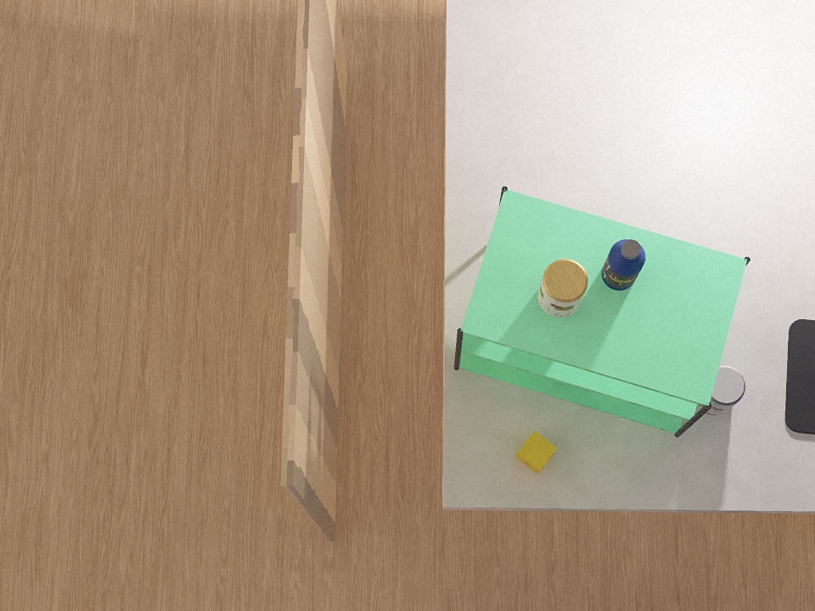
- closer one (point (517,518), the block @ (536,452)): The block @ (536,452)
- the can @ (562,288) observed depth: 2.25 m
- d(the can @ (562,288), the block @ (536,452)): 0.42 m
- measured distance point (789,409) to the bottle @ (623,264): 0.57 m
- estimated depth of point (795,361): 2.62 m
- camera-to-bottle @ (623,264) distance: 2.25 m
